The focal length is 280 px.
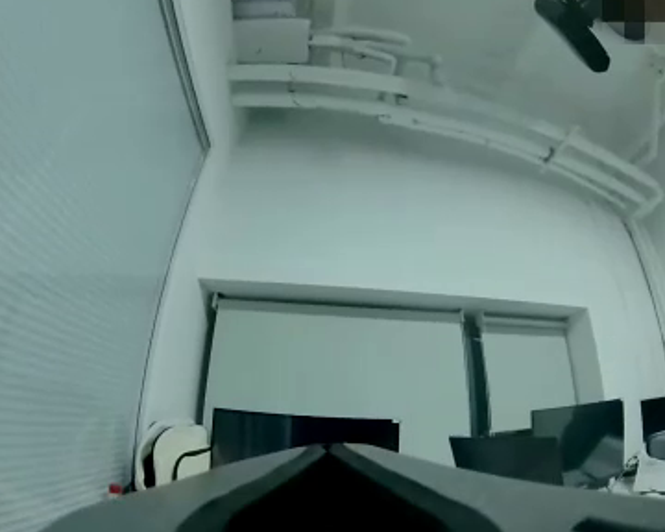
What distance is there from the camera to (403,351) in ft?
4.34

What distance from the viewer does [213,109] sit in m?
1.27

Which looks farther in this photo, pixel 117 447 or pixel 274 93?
pixel 274 93

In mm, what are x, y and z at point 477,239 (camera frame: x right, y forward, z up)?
(845, 1553, 173)

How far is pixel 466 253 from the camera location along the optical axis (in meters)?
1.48

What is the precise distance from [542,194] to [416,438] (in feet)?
6.56

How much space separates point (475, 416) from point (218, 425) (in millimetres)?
1247

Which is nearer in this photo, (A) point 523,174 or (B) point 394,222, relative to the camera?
(B) point 394,222

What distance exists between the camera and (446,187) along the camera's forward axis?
5.708 feet

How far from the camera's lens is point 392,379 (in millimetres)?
1247

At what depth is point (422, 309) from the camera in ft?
4.76

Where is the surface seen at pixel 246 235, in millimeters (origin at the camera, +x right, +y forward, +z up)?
(-433, 1389, 161)

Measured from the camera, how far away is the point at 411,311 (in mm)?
1435

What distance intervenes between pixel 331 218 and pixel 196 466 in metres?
1.26

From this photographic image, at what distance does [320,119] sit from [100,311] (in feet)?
6.24

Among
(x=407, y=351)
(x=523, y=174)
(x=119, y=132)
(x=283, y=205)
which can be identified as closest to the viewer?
(x=119, y=132)

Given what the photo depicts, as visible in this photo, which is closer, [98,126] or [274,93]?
[98,126]

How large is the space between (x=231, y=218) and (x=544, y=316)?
1.97 m

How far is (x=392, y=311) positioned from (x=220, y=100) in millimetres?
1443

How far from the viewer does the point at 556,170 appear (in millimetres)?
1801

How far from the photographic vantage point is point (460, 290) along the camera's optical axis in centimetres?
135.6

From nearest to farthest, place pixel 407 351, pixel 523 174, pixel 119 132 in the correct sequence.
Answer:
1. pixel 119 132
2. pixel 407 351
3. pixel 523 174

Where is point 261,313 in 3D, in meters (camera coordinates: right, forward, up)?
(-0.355, 1.346, -0.231)
